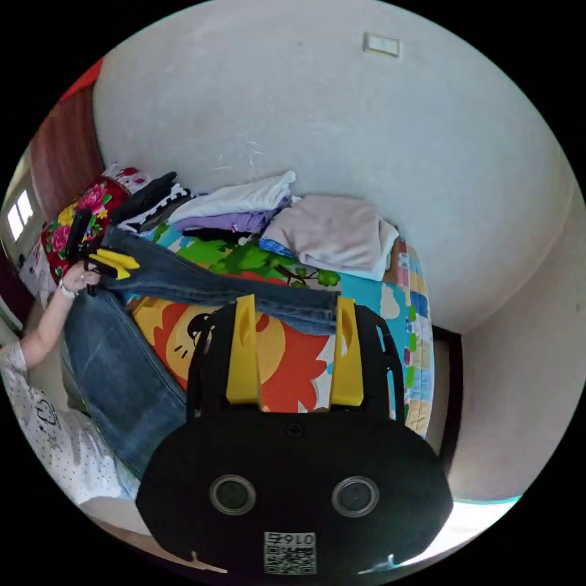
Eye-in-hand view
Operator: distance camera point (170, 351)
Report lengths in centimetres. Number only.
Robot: 31.4
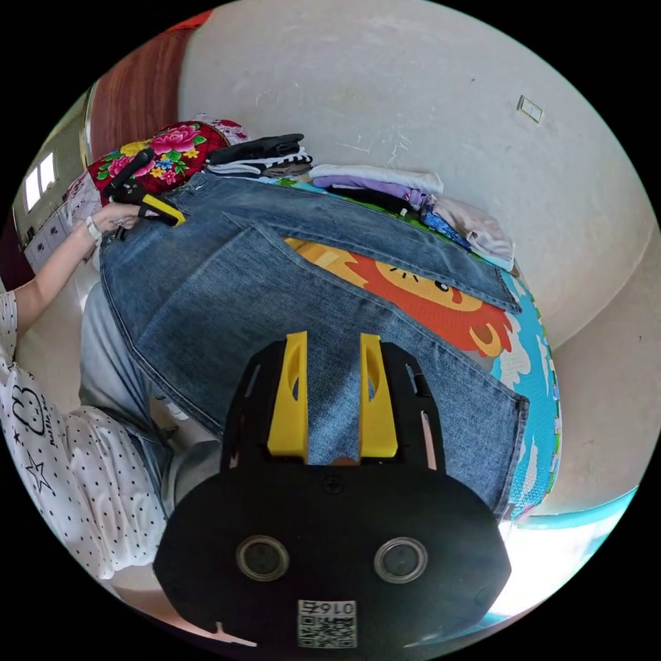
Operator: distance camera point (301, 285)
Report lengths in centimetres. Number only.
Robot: 29.1
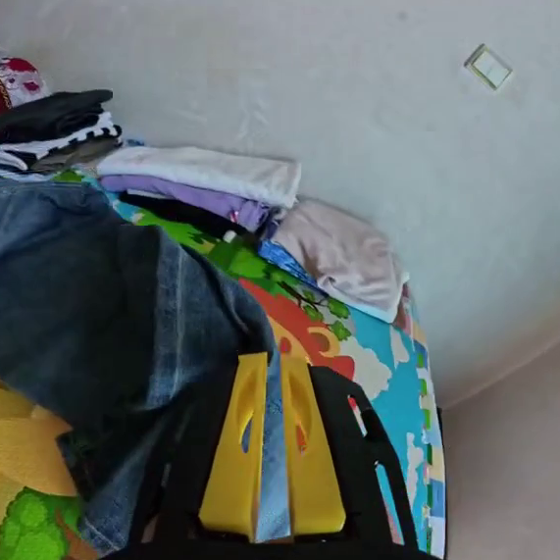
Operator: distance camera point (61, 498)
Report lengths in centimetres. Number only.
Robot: 16.3
